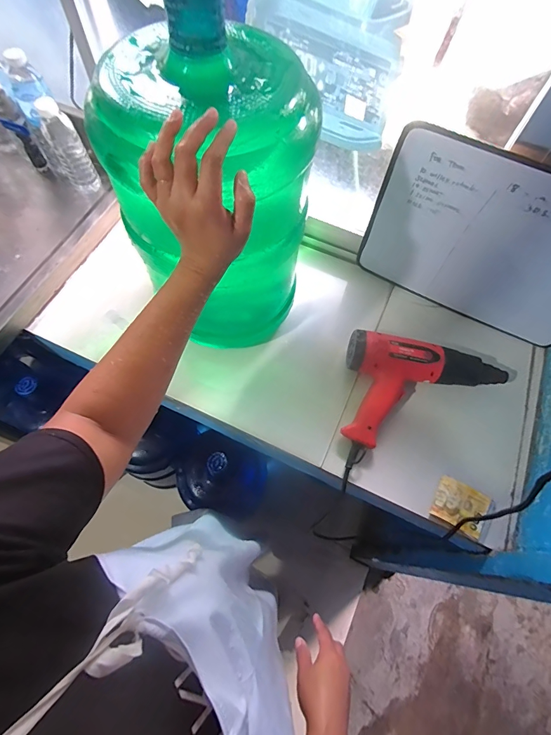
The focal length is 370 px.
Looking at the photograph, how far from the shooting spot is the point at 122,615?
0.739 ft

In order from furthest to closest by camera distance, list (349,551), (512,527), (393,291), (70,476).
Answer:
(349,551) → (393,291) → (512,527) → (70,476)

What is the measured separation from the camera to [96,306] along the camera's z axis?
780 mm

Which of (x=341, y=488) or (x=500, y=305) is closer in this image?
(x=341, y=488)

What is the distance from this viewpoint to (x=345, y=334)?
0.68m

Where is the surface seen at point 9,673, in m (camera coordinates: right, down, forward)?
(-0.123, 0.141, 0.172)

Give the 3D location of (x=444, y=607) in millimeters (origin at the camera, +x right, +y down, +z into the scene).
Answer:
(562, 801, 1242)

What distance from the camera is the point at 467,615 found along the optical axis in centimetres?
124.7

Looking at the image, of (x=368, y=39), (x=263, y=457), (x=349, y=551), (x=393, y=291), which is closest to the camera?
(x=368, y=39)

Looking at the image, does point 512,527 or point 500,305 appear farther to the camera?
point 500,305

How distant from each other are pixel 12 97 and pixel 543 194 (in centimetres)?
85.1

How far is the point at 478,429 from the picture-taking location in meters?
0.63

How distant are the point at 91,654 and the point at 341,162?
0.68 meters

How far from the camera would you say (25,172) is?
76.6 centimetres

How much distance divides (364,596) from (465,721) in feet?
1.44

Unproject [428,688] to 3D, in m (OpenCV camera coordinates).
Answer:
(0.476, 1.003, 1.163)

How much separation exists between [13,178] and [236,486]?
890 millimetres

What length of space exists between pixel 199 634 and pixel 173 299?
29.5cm

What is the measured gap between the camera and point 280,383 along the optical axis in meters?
0.65

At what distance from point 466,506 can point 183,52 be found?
0.66 metres

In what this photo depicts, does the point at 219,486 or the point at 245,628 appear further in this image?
the point at 219,486

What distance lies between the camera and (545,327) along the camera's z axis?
651 mm

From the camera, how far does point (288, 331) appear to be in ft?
2.26
